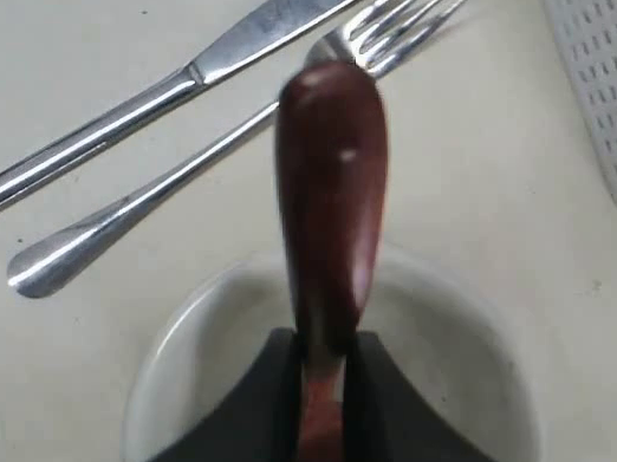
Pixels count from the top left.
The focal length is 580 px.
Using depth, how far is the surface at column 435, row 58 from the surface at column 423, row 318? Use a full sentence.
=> Taking depth into account, the surface at column 435, row 58 and the surface at column 423, row 318 are 10.3 centimeters apart.
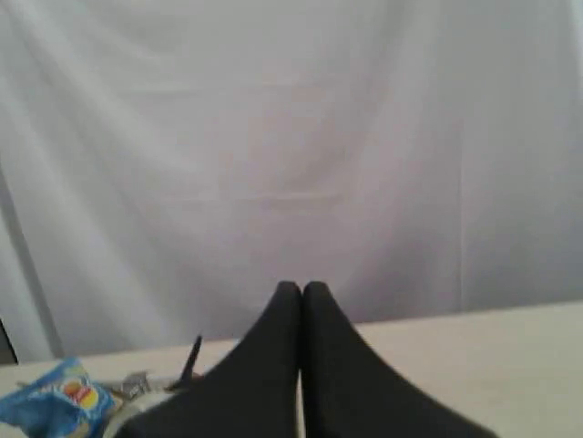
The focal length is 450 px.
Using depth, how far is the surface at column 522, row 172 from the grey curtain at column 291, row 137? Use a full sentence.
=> Taking depth into account, the surface at column 522, row 172 and the grey curtain at column 291, row 137 are 36.9 centimeters apart.
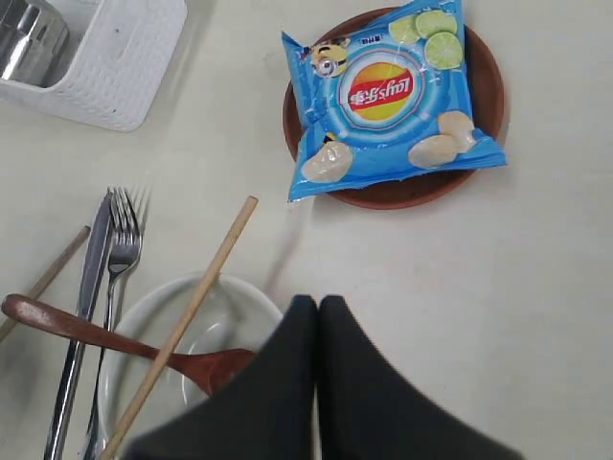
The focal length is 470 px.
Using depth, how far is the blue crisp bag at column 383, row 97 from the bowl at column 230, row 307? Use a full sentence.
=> Taking depth into account, the blue crisp bag at column 383, row 97 and the bowl at column 230, row 307 are 17.0 centimeters apart.
